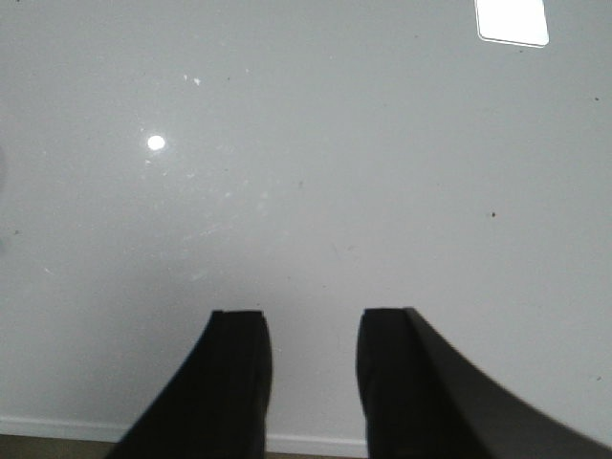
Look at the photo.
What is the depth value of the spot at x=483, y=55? About 430 mm.
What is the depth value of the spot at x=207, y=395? About 79 mm.
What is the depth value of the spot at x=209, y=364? About 87 mm.
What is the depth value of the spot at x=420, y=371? About 85 mm.
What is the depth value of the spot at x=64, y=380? About 293 mm.
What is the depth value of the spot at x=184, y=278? About 324 mm.
